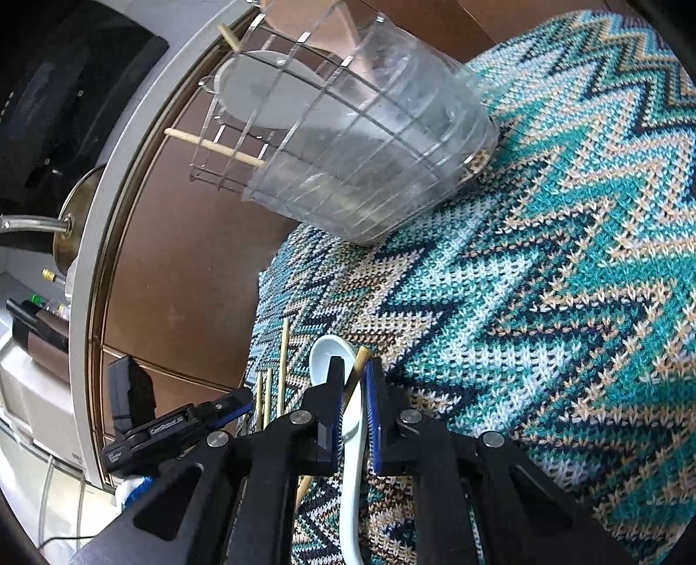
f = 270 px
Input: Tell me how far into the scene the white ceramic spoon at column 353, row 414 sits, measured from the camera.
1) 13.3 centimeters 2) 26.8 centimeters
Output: 1
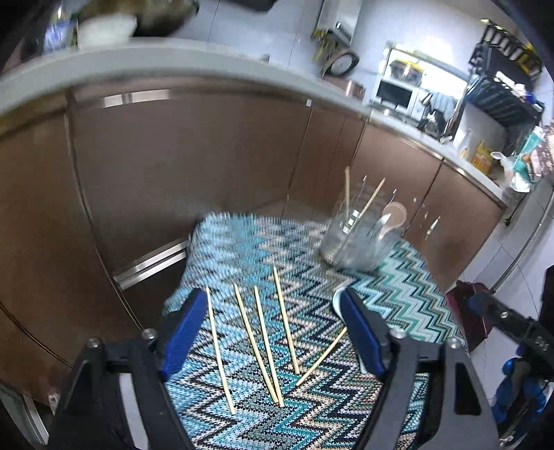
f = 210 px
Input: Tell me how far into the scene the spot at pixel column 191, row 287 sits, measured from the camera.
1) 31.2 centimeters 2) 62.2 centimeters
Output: 1
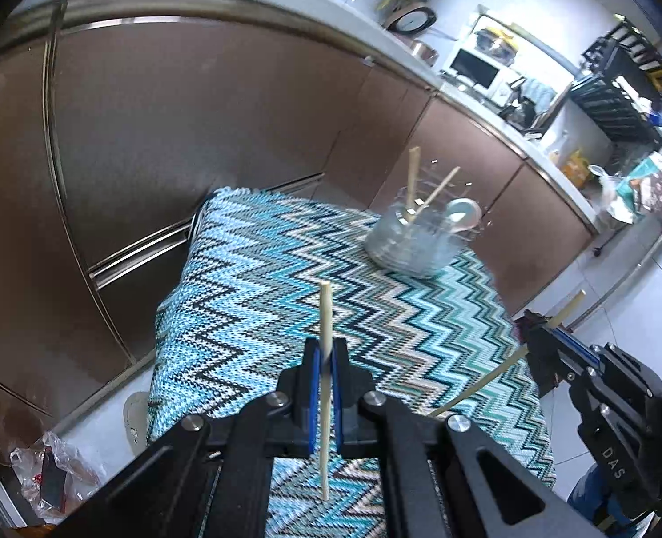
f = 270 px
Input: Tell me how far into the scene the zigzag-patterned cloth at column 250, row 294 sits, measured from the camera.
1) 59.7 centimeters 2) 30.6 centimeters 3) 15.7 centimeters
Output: 2
